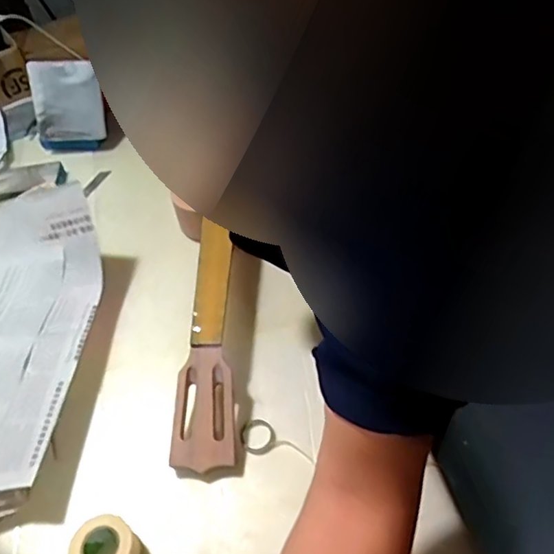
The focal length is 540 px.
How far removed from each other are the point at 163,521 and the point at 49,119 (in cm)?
67.7

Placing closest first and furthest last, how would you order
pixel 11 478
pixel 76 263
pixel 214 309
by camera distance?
pixel 11 478 → pixel 214 309 → pixel 76 263

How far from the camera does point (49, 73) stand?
0.875m

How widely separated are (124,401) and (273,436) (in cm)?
17.6

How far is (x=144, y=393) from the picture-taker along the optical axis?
2.040ft

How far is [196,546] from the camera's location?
0.518 m

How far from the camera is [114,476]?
1.850ft

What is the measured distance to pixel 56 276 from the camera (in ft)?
2.310

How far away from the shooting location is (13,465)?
533mm

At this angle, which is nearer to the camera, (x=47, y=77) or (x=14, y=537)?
(x=14, y=537)

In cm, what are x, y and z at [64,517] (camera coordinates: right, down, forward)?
(-20.9, 23.6, 54.1)

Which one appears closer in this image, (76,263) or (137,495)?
(137,495)

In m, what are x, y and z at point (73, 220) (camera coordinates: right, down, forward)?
(-0.259, -0.073, 0.693)

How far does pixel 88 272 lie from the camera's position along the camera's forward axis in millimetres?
692

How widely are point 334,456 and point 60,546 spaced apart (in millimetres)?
314

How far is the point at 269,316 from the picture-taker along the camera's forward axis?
2.150 feet

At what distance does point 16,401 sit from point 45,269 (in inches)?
7.68

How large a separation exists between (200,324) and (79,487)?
205mm

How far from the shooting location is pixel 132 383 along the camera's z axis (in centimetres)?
63.3

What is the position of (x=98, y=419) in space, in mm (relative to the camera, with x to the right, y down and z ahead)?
(-198, 157, 607)

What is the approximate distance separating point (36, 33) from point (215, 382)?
3.211 ft

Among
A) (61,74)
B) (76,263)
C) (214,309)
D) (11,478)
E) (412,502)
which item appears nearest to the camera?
(412,502)

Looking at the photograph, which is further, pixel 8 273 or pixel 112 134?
pixel 112 134
